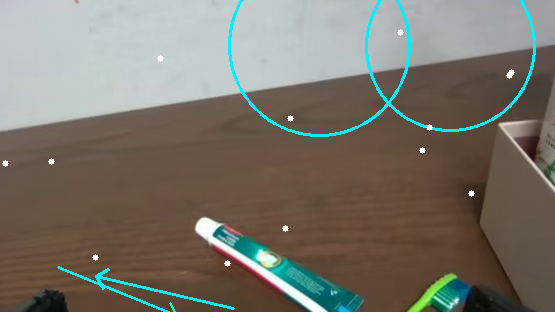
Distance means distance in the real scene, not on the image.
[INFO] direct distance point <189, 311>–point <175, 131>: 293 mm
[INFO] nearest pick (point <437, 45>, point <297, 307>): point <297, 307>
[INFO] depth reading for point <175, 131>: 539 mm
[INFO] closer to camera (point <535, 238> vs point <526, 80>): point <535, 238>
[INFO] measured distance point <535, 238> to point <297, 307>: 156 mm
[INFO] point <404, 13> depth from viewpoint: 578 mm
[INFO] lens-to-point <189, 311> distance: 294 mm
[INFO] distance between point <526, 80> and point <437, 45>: 126 mm
